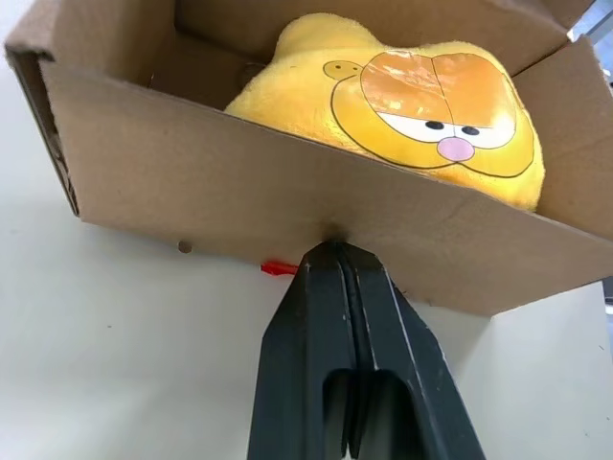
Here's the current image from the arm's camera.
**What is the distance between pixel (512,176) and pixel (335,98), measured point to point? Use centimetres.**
5 centimetres

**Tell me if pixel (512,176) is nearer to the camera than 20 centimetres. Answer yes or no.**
Yes

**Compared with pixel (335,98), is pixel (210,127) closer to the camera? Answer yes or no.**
Yes

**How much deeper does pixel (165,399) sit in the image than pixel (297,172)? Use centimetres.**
3 centimetres

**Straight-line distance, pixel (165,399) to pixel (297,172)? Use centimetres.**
8 centimetres

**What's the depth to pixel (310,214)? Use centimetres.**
9 centimetres

